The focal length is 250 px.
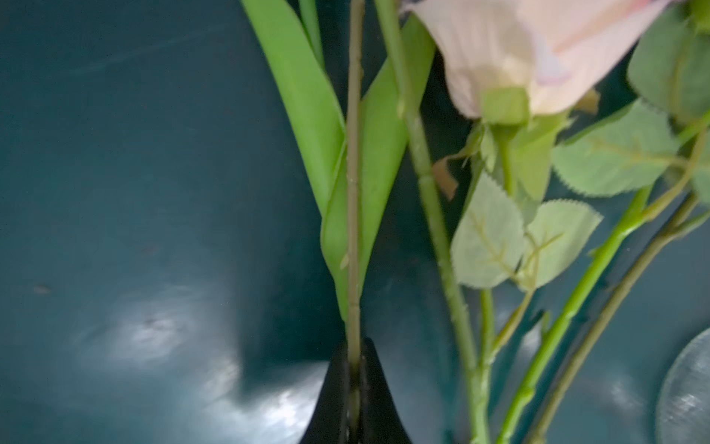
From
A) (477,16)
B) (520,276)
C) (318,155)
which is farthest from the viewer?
(520,276)

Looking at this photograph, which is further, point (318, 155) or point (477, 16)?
point (318, 155)

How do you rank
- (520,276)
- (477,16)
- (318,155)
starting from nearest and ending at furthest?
1. (477,16)
2. (318,155)
3. (520,276)

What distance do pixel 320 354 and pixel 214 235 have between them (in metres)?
0.057

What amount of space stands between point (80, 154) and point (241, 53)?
5.9 centimetres

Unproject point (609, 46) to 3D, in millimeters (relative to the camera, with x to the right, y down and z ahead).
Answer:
(65, -42, 63)

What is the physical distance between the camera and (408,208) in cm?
9.9

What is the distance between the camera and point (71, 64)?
7.5cm

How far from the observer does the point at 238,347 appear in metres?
0.092

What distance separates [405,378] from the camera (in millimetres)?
105

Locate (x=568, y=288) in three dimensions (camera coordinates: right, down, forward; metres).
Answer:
(0.098, 0.029, 0.116)

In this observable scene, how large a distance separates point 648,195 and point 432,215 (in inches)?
3.87

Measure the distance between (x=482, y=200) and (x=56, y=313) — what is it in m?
0.144

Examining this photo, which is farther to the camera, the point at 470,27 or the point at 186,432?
the point at 186,432

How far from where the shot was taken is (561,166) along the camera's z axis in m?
0.093

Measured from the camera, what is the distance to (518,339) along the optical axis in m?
0.113

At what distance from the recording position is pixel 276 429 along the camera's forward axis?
3.82 inches

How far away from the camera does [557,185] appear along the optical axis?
0.353ft

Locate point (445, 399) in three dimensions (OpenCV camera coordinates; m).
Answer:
(0.039, 0.071, 0.109)

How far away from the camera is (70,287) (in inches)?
3.16

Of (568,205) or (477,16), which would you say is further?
(568,205)

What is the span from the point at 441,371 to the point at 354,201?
0.259 ft

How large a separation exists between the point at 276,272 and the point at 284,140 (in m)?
0.045
